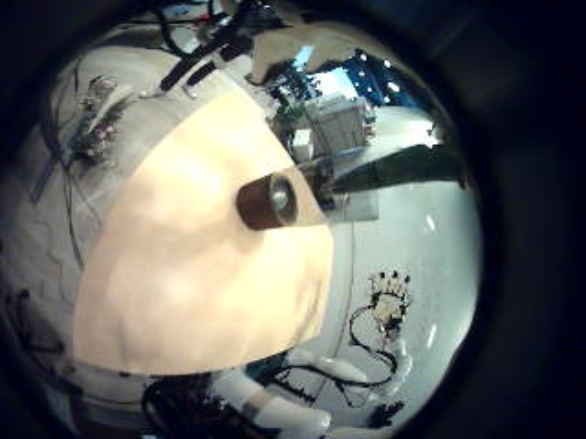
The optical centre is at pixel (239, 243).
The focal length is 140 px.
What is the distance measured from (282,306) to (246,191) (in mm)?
374

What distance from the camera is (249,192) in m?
0.260

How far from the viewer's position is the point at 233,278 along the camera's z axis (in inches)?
11.08

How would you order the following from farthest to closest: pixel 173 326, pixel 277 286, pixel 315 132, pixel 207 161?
pixel 315 132
pixel 277 286
pixel 207 161
pixel 173 326

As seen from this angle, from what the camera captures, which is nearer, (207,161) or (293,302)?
(207,161)

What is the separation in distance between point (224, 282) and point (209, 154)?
0.864 ft

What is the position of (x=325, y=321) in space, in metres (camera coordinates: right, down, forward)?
(0.880, 0.793, 1.129)

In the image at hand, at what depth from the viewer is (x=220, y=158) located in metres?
0.266

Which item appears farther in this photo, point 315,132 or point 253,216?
point 315,132

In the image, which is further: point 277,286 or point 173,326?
point 277,286

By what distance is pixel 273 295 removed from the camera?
0.381 metres

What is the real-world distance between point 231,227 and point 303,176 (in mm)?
164

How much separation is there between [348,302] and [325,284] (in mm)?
626

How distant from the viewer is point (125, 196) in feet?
0.497

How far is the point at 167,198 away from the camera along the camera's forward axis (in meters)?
0.195

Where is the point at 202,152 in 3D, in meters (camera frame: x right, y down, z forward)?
(-0.072, -0.180, 0.236)

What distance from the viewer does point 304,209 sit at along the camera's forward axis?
19.9 centimetres

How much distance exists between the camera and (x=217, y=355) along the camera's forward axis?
0.241 metres

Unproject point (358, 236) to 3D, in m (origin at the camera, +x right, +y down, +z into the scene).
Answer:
(1.333, -0.073, 1.221)

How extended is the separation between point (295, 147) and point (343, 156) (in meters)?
1.853

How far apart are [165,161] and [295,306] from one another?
0.596m

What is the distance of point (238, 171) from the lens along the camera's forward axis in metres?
0.302

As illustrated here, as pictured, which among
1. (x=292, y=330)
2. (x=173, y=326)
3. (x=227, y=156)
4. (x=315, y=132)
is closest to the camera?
(x=173, y=326)
